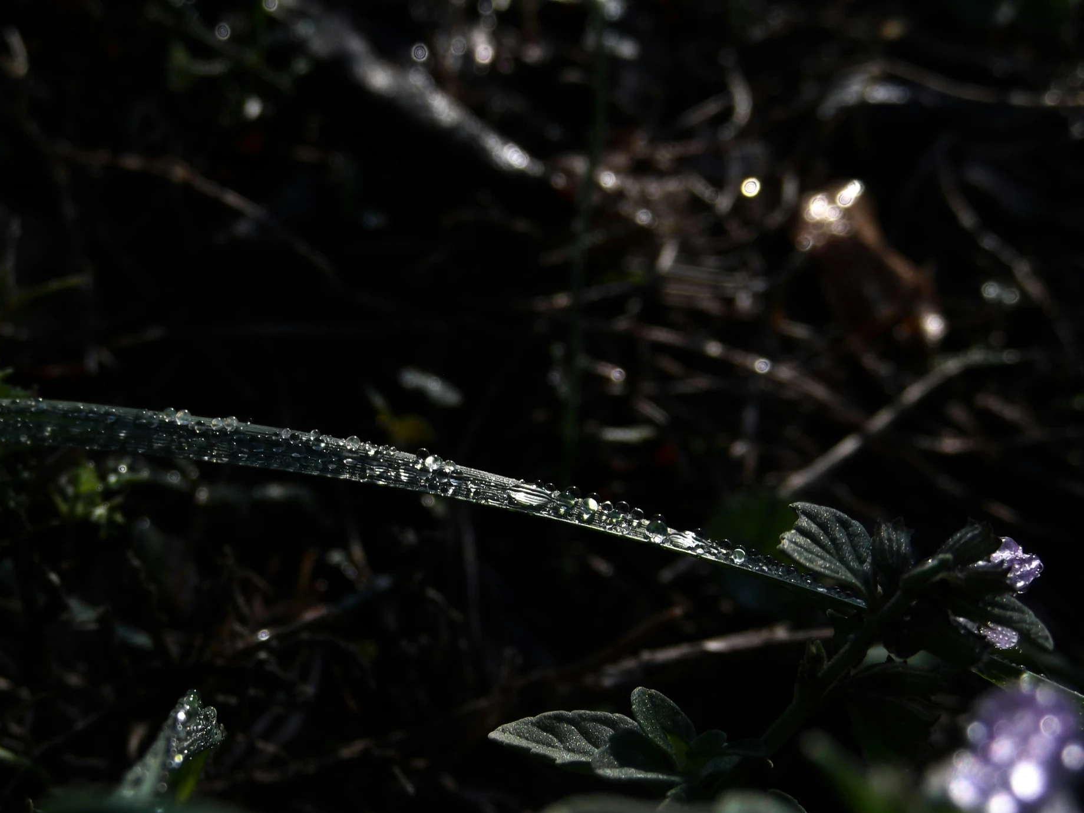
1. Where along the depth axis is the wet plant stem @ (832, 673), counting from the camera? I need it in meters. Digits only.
0.159
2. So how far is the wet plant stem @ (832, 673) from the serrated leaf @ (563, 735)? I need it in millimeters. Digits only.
30
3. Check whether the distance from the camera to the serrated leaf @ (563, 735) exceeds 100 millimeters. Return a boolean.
True
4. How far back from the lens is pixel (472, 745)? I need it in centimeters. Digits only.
23.5
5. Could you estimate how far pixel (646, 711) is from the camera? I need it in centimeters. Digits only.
15.6
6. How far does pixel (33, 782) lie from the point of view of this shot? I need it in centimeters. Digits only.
21.3
